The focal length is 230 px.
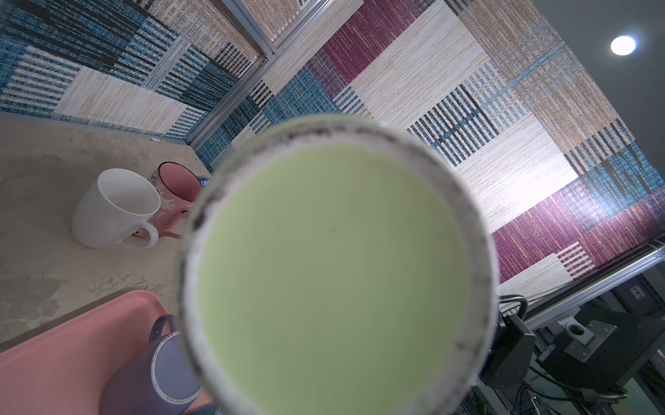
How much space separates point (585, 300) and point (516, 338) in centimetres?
51.9

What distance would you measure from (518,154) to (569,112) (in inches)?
5.54

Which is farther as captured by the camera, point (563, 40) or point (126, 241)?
point (563, 40)

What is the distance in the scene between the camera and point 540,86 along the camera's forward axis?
58.8 centimetres

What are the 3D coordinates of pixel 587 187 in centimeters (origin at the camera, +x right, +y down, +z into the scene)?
(69.2, -3.1, 59.8)

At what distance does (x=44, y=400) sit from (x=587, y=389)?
3.430 ft

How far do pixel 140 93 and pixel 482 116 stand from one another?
854 millimetres

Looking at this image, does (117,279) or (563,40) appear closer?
(117,279)

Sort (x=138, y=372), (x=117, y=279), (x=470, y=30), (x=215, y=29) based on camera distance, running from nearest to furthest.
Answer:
(x=138, y=372) < (x=117, y=279) < (x=215, y=29) < (x=470, y=30)

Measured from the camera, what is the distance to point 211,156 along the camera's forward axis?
31.57 inches

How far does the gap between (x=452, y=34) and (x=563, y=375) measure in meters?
0.92

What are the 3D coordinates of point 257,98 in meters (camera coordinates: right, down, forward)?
(-0.197, -0.304, 0.745)

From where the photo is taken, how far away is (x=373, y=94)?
67.1 centimetres

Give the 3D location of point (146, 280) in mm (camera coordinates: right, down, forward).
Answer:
(-290, 127, 391)

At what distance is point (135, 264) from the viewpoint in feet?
1.29

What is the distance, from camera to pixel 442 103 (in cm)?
63.7

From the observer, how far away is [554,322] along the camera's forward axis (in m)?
0.66

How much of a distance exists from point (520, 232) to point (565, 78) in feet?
1.23

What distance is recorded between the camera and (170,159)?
0.63 meters

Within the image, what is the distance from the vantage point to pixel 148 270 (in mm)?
404

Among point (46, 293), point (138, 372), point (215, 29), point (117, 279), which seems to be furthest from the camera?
point (215, 29)

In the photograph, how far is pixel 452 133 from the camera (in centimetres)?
64.1

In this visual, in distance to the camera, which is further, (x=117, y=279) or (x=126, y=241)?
(x=126, y=241)
